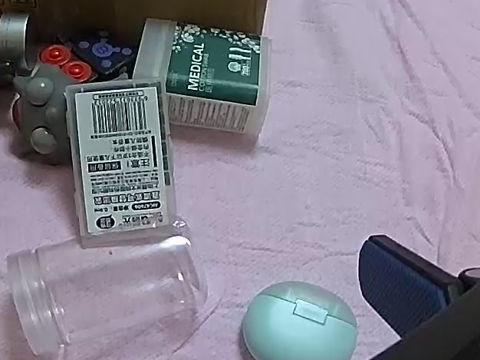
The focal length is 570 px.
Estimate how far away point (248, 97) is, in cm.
33.2
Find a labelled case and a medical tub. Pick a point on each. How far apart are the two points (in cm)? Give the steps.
Labelled case: pixel (120, 165), depth ≈ 30.6 cm
Medical tub: pixel (208, 77), depth ≈ 33.5 cm
Difference in the image plane ≈ 6.9 cm
Depth difference = 33.5 - 30.6 = 2.9 cm
Total distance = √(difference in the image plane² + depth difference²) = √(6.9² + 2.9²) = 7.5 cm
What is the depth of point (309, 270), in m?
0.30
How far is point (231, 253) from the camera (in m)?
0.31
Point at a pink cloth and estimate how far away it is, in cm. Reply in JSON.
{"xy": [389, 115], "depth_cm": 37.1}
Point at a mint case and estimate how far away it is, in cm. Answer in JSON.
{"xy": [300, 330], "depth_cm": 26.1}
